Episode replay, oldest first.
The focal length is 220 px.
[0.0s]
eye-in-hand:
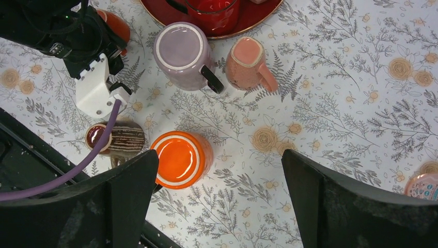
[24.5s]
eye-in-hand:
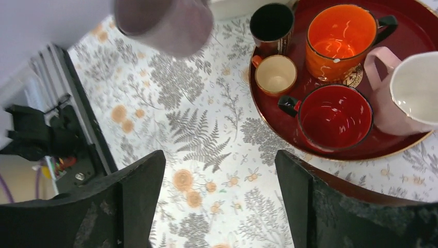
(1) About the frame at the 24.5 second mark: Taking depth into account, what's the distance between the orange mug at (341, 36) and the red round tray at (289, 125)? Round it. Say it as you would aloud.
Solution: Seventeen centimetres.
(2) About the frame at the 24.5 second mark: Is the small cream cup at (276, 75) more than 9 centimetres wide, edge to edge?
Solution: No.
